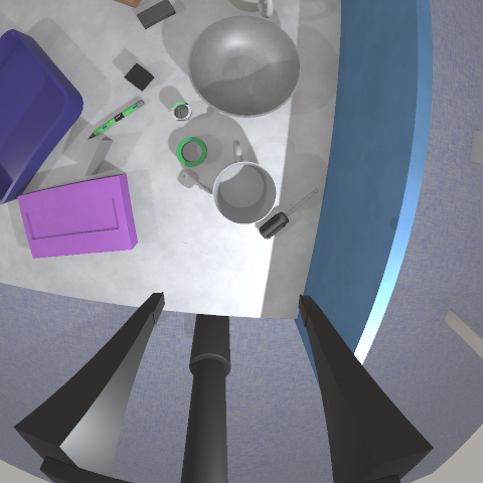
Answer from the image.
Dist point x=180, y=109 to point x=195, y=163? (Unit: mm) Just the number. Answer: 93
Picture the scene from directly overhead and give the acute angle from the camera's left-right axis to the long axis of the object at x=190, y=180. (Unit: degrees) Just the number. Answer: 34
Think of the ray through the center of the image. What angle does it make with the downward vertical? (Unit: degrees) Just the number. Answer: 20
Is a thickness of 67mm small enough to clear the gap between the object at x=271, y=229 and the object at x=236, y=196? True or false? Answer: False.
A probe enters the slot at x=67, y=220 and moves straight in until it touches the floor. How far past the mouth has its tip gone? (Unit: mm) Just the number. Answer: 4
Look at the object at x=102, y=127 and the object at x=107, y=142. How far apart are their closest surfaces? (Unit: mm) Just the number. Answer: 9
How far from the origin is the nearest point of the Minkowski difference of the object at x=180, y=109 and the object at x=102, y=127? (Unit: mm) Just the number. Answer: 53
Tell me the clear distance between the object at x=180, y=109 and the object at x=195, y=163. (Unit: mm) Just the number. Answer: 26
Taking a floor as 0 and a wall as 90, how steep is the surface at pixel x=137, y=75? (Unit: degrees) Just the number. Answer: 1
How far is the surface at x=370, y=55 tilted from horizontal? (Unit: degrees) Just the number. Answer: 90
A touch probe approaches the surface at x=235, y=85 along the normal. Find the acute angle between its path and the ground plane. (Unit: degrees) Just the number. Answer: 89
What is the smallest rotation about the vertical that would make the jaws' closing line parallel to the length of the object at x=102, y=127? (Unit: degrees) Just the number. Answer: 27
